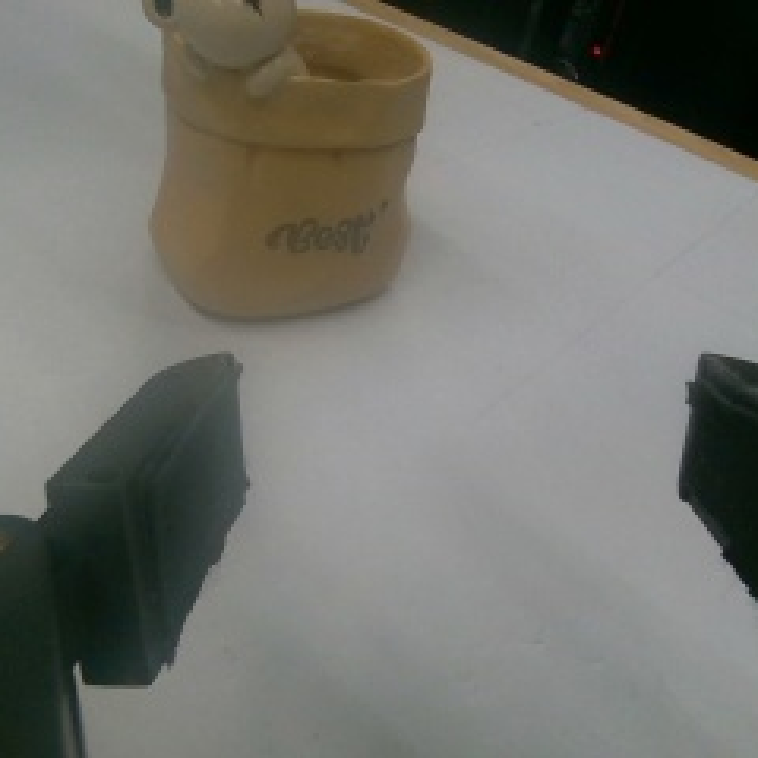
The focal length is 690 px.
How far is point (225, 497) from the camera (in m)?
0.095
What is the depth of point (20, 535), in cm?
6.6
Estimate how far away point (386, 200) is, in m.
0.215
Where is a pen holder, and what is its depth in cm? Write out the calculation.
Pixel: (279, 216)
Edges: (169, 157), (405, 174)
Apparent size = √((405 − 169)² + (174 − 157)²) = 237 px
Real size ≈ 7.0 cm
Distance from the camera = focal length × real size / apparent size = 690 × 7.0 / 237 = 20.4 cm
